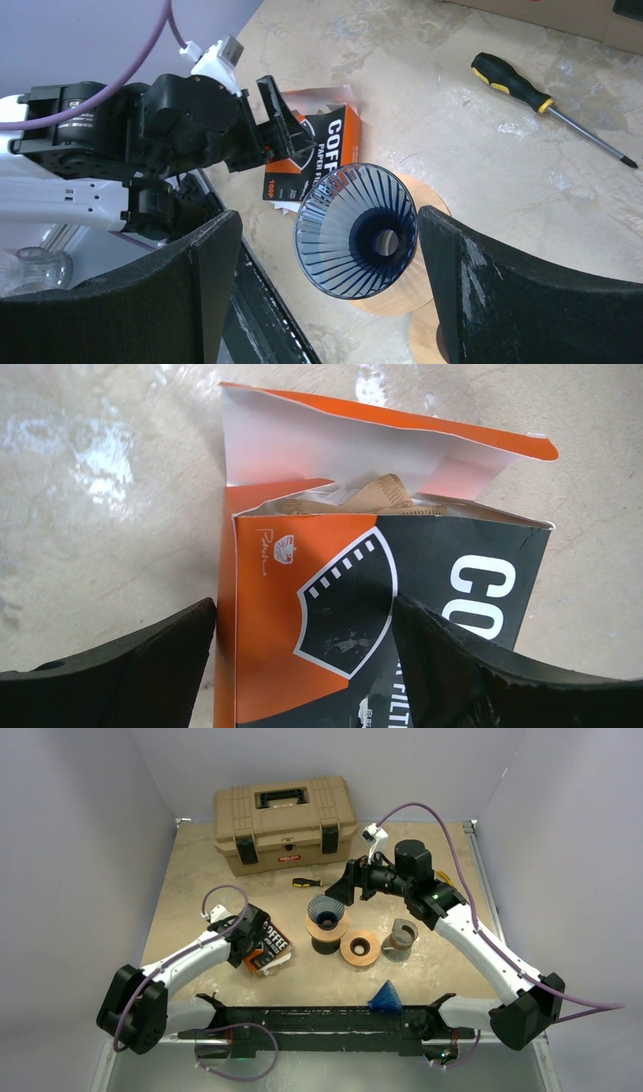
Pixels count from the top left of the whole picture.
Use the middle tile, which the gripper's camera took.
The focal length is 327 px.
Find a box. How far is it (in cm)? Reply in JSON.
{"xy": [318, 614], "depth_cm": 13.5}
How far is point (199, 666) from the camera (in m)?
0.124
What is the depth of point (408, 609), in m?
0.127
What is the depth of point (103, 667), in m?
0.072
